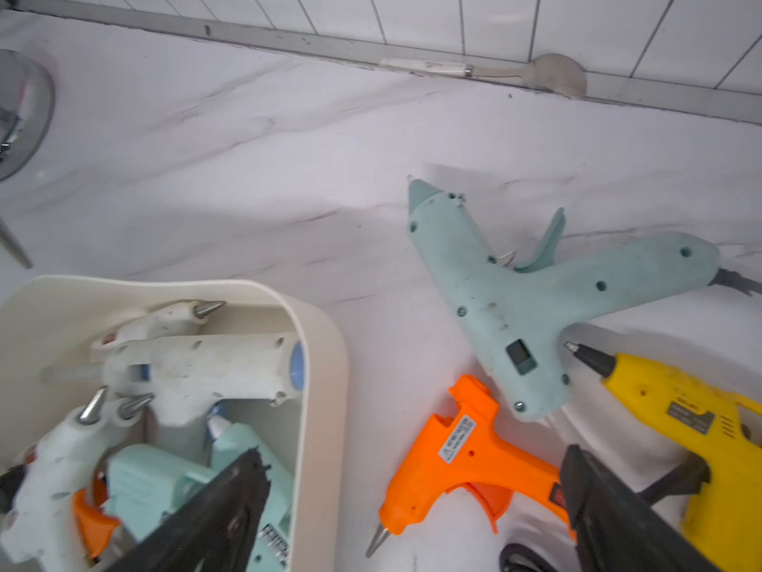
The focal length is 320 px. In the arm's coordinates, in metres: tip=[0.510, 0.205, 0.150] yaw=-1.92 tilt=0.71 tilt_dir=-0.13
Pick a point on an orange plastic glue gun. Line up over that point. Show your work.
Orange plastic glue gun: at (466, 464)
Where the gripper would land: (453, 411)
Error right in the image ≈ 0.008 m
Error up in the image ≈ -0.027 m
Image right, in the arm's axes = (cos(yaw), sin(yaw)) = (cos(-1.92), sin(-1.92)) = (-0.342, -0.940)
Image up, in the arm's axes = (-sin(yaw), cos(yaw)) = (0.940, -0.342)
Move = error right × image right + error up × image up = 0.008 × (-0.342, -0.940) + (-0.027) × (0.940, -0.342) = (-0.028, 0.002) m
New position = tip + move = (0.510, 0.205) + (-0.028, 0.002) = (0.482, 0.207) m
Distance to move = √((-0.028)² + 0.002²) = 0.028 m
Lined up before moving (within 0.02 m)? 0.028 ≥ 0.02, so no
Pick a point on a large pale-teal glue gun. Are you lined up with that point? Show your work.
Large pale-teal glue gun: at (512, 300)
Where the gripper would land: (453, 411)
Error right in the image ≈ 0.038 m
Error up in the image ≈ 0.063 m
Image right, in the arm's axes = (cos(yaw), sin(yaw)) = (cos(-1.92), sin(-1.92)) = (-0.342, -0.940)
Image up, in the arm's axes = (-sin(yaw), cos(yaw)) = (0.940, -0.342)
Move = error right × image right + error up × image up = 0.038 × (-0.342, -0.940) + 0.063 × (0.940, -0.342) = (0.046, -0.057) m
New position = tip + move = (0.510, 0.205) + (0.046, -0.057) = (0.556, 0.148) m
Distance to move = √(0.046² + (-0.057)²) = 0.073 m
Lined up (within 0.02 m)? 0.073 ≥ 0.02, so no
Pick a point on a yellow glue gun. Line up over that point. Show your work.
Yellow glue gun: at (716, 424)
Where the gripper would land: (453, 411)
Error right in the image ≈ 0.140 m
Error up in the image ≈ 0.000 m
Image right, in the arm's axes = (cos(yaw), sin(yaw)) = (cos(-1.92), sin(-1.92)) = (-0.342, -0.940)
Image up, in the arm's axes = (-sin(yaw), cos(yaw)) = (0.940, -0.342)
Move = error right × image right + error up × image up = 0.140 × (-0.342, -0.940) + 0.000 × (0.940, -0.342) = (-0.048, -0.132) m
New position = tip + move = (0.510, 0.205) + (-0.048, -0.132) = (0.462, 0.073) m
Distance to move = √((-0.048)² + (-0.132)²) = 0.140 m
Lined up before moving (within 0.02 m)? 0.140 ≥ 0.02, so no
